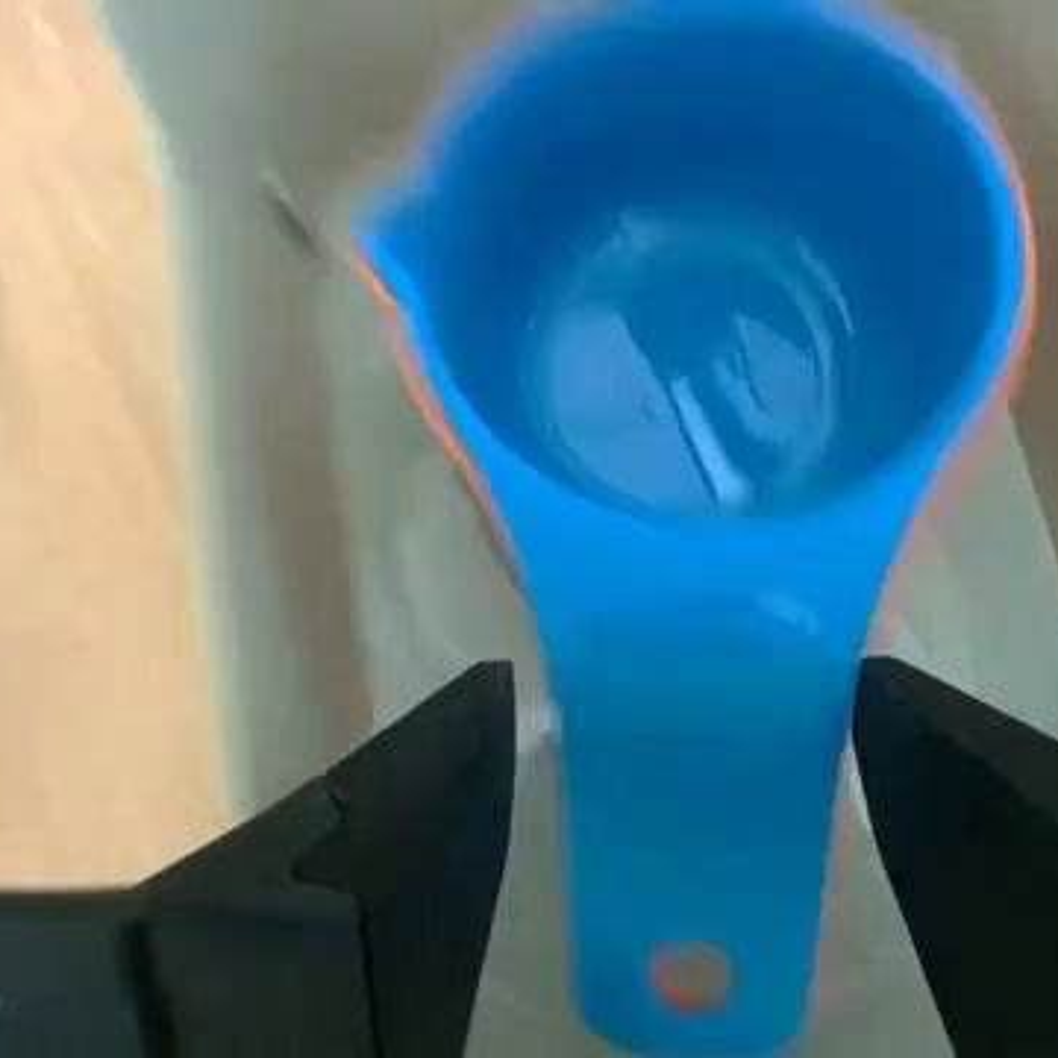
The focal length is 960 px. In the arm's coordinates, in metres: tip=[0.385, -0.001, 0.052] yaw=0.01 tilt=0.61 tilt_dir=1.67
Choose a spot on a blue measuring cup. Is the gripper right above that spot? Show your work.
Blue measuring cup: pixel (709, 442)
Where the gripper would land: (682, 696)
Error right in the picture ~ 0.005 m
Error up in the picture ~ 0.039 m
Picture right, in the arm's axes = (cos(yaw), sin(yaw)) = (cos(0.01), sin(0.01)) = (1.000, 0.010)
Picture up, in the arm's axes = (-sin(yaw), cos(yaw)) = (-0.010, 1.000)
Move = error right * picture right + error up * picture up = 0.005 * (1.000, 0.010) + 0.039 * (-0.010, 1.000) = (0.005, 0.039) m
Target = tip + move = (0.385, -0.001) + (0.005, 0.039) = (0.390, 0.038) m
Distance to move = sqrt(0.005**2 + 0.039**2) = 0.039 m
Lined up (within 0.02 m)? 0.039 >= 0.02, so no
